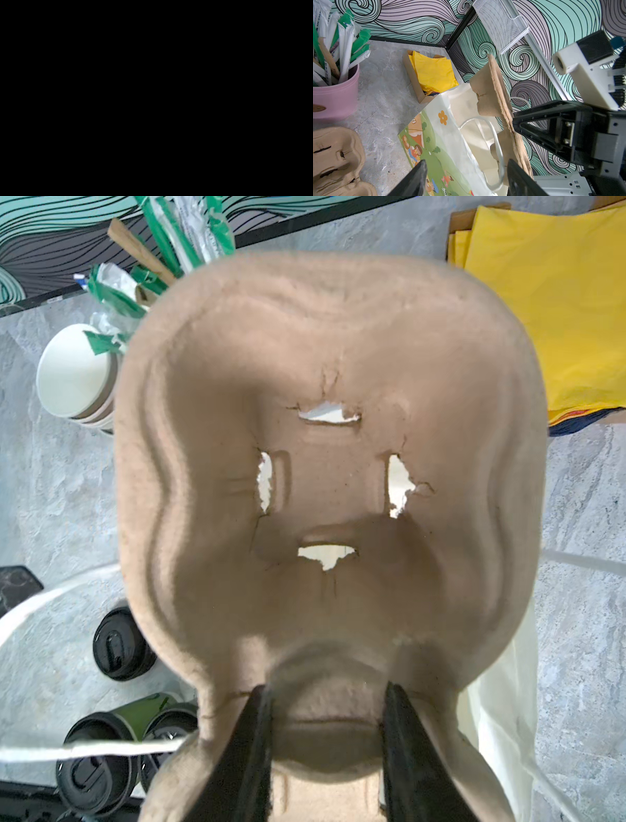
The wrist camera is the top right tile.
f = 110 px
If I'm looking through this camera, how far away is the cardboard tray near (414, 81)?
439mm
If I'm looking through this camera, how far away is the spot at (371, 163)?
285mm
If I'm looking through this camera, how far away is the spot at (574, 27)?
452mm
